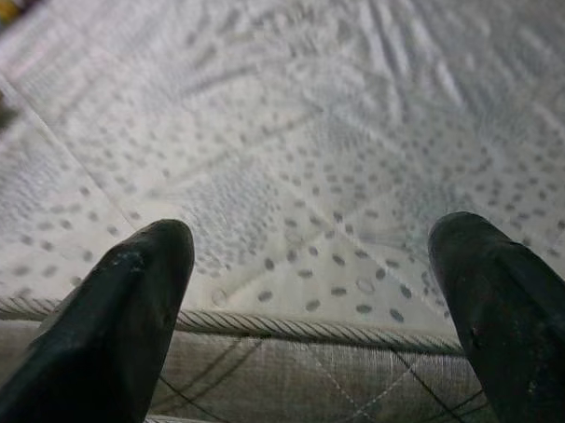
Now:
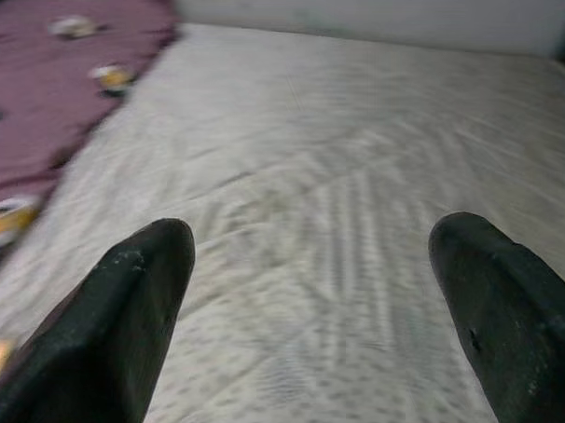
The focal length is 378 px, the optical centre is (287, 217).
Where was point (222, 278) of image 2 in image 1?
[252, 59]
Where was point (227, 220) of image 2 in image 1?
[252, 20]
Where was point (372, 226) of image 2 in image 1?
[421, 28]
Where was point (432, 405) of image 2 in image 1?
[525, 155]
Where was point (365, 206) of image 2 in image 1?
[410, 14]
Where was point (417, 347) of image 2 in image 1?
[495, 112]
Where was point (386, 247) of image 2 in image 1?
[441, 42]
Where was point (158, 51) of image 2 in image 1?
out of view
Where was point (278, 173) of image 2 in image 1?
out of view
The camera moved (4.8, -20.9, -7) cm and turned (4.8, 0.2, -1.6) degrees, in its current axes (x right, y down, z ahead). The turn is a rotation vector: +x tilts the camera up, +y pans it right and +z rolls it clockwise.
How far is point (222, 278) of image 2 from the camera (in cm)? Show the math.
In image 1: (252, 59)
Lens distortion: small
With the camera's turn undone = (252, 59) rotated by (-4.8, -0.2, 1.6) degrees = (256, 94)
Shift in y = 94 - 278 = -184 px
Pixels from centre = 94 - 217 = -123 px
Depth = (focal length × move down - pixels from centre × move ahead) / shift = (378 × (-20.9) - (-123) × (-7)) / (-184) = (-7900.2 - 861) / (-184) = -8761.2 / (-184) = 47.6 cm
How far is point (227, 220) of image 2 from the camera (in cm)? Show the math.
In image 1: (252, 20)
Lens distortion: small
With the camera's turn undone = (252, 20) rotated by (-4.8, -0.2, 1.6) degrees = (257, 58)
Shift in y = 58 - 220 = -162 px
Pixels from centre = 58 - 217 = -159 px
Depth = (focal length × move down - pixels from centre × move ahead) / shift = (378 × (-20.9) - (-159) × (-7)) / (-162) = (-7900.2 - 1113) / (-162) = -9013.2 / (-162) = 55.6 cm
